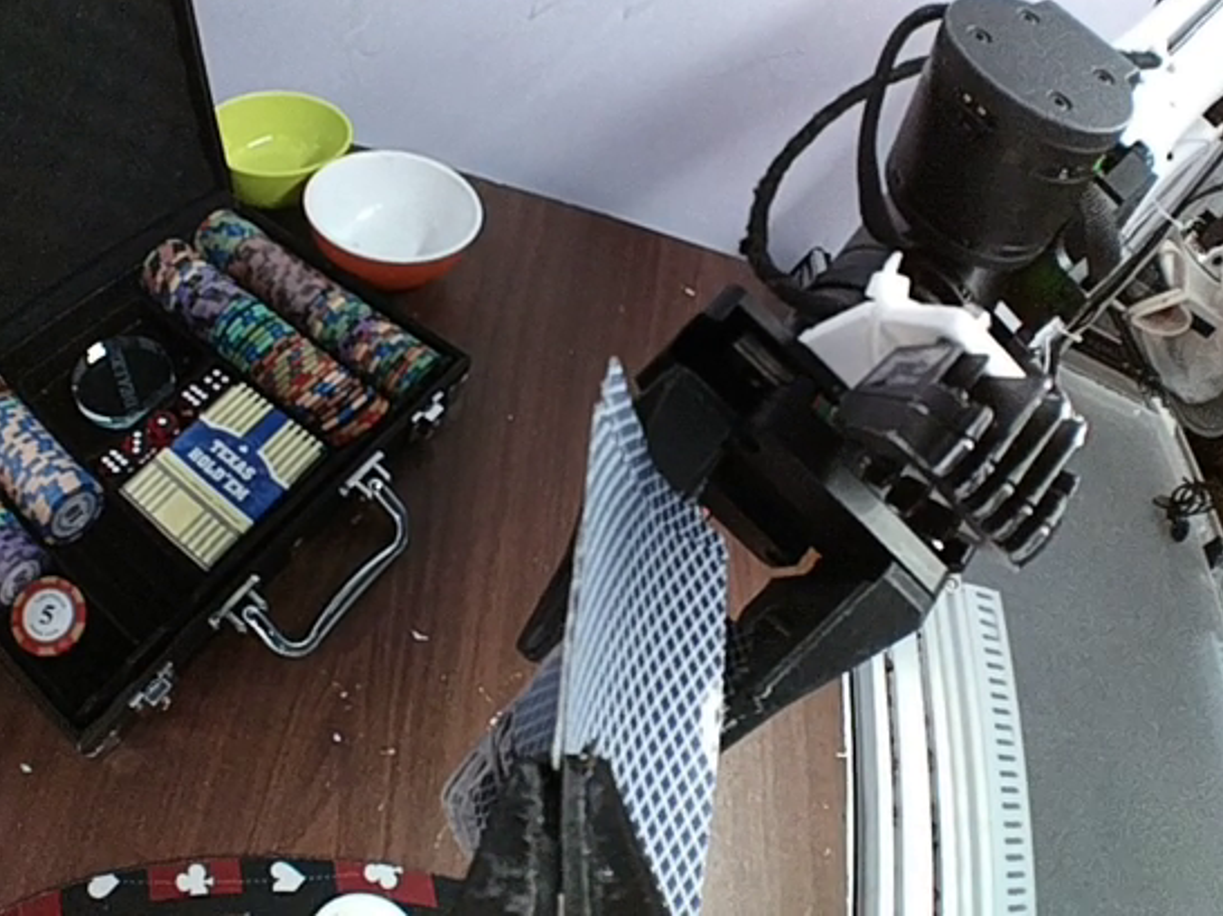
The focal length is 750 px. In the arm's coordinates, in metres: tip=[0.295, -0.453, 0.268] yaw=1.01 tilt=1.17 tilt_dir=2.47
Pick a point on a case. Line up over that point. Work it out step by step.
Case: pixel (19, 137)
Spot straight below the gripper: (420, 892)
Error right in the picture ≈ -0.279 m
Error up in the picture ≈ 0.296 m
Picture right, in the arm's axes = (cos(yaw), sin(yaw)) = (cos(1.01), sin(1.01)) = (0.532, 0.847)
Picture up, in the arm's axes = (-sin(yaw), cos(yaw)) = (-0.847, 0.532)
Move = error right * picture right + error up * picture up = -0.279 * (0.532, 0.847) + 0.296 * (-0.847, 0.532) = (-0.399, -0.079) m
Goal = tip + move = (0.295, -0.453) + (-0.399, -0.079) = (-0.104, -0.532) m
Distance to move = sqrt((-0.399)^2 + (-0.079)^2) = 0.407 m
Lined up to begin with (within 0.02 m)? 0.407 >= 0.02, so no
